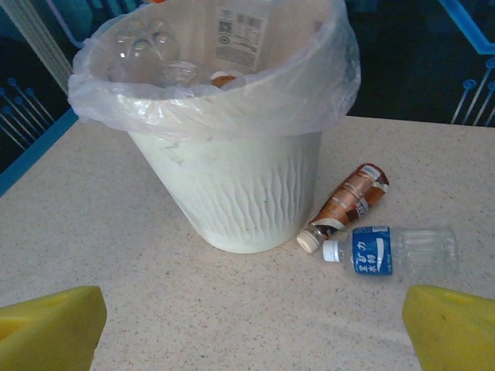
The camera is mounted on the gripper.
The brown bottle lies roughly 39 centimeters from the fingertips.
